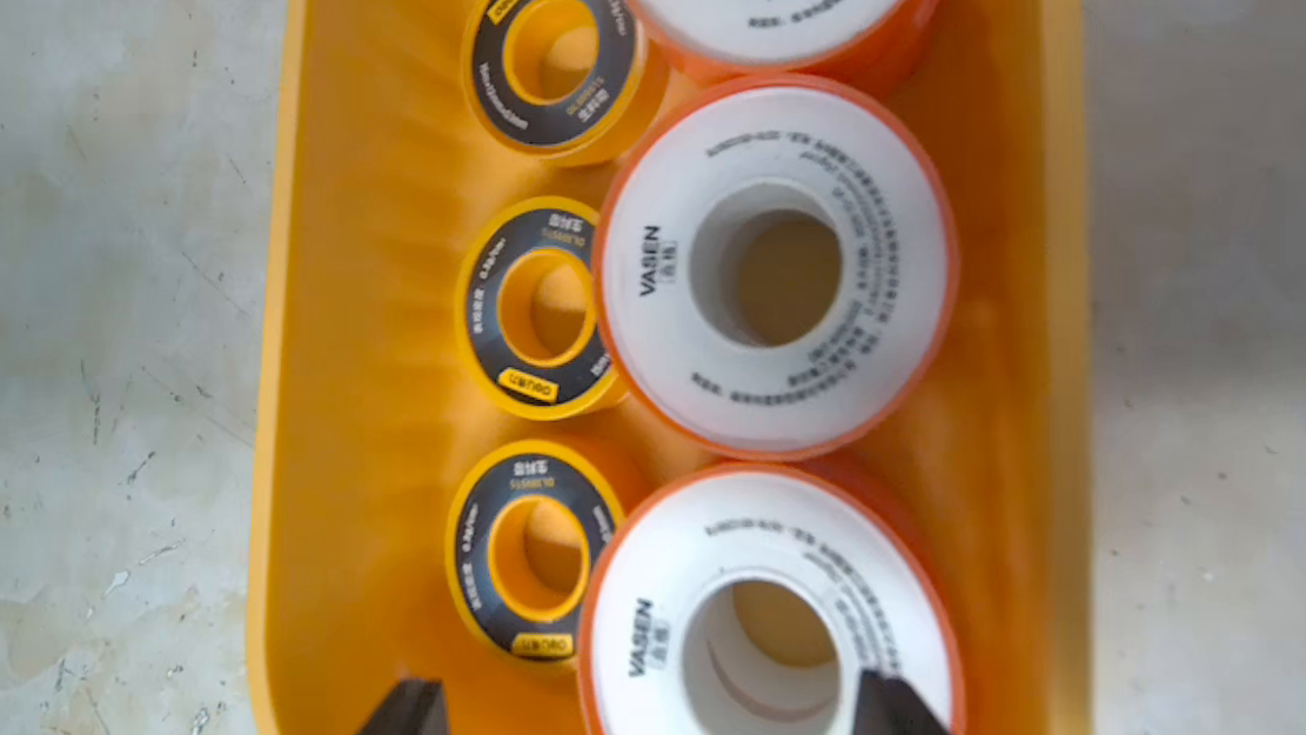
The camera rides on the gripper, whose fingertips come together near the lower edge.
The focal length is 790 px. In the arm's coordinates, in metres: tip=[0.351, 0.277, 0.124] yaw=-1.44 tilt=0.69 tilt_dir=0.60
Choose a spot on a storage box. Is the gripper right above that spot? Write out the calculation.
Storage box: at (305, 271)
Spot straight below the gripper: (733, 604)
Gap right in the image ≈ -0.095 m
Gap up in the image ≈ 0.063 m
Image right, in the arm's axes = (cos(yaw), sin(yaw)) = (cos(-1.44), sin(-1.44)) = (0.130, -0.991)
Image up, in the arm's axes = (-sin(yaw), cos(yaw)) = (0.991, 0.130)
Move = gap right × image right + gap up × image up = -0.095 × (0.130, -0.991) + 0.063 × (0.991, 0.130) = (0.050, 0.102) m
Target = tip + move = (0.351, 0.277) + (0.050, 0.102) = (0.401, 0.379) m
Length of the move = √(0.050² + 0.102²) = 0.114 m
Lined up (within 0.02 m)? 0.114 ≥ 0.02, so no
